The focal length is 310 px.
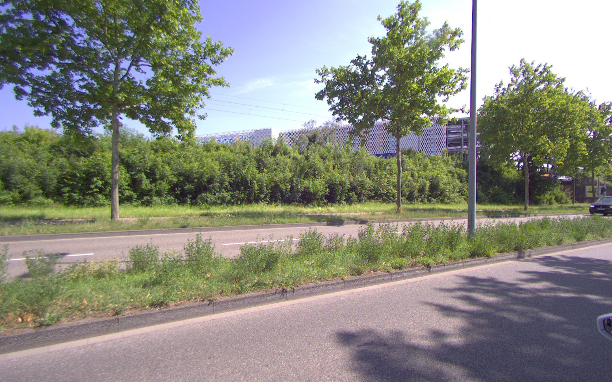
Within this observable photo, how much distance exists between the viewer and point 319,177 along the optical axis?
28288mm

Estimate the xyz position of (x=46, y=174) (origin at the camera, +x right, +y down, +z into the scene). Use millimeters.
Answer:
(-16200, -1090, 19413)

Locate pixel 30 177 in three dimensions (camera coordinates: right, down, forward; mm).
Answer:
(-17852, -997, 20129)

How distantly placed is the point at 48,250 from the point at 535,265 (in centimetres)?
1084

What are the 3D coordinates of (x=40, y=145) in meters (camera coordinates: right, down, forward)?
(-19.23, -3.34, 22.57)

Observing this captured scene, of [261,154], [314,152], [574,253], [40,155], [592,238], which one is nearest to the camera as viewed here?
[574,253]

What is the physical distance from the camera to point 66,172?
20.5 meters

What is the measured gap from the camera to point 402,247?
6414 millimetres

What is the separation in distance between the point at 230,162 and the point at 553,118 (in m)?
25.2

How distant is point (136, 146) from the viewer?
85.4 ft

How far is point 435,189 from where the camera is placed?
37.0 metres

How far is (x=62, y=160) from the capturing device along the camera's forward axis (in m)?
20.9

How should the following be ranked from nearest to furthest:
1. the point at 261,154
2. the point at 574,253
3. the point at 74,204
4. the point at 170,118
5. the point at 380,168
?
the point at 574,253 < the point at 170,118 < the point at 74,204 < the point at 261,154 < the point at 380,168

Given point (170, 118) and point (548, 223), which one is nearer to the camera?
point (548, 223)

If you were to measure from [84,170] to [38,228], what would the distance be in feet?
43.7

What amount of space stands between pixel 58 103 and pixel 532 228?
17894 mm

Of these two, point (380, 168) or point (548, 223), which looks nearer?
point (548, 223)

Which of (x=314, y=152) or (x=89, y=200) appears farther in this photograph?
(x=314, y=152)

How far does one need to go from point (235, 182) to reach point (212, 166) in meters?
2.17

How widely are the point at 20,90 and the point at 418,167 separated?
3750cm

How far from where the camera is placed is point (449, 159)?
4978 centimetres

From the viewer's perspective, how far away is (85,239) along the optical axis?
29.3ft

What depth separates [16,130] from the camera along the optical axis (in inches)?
989
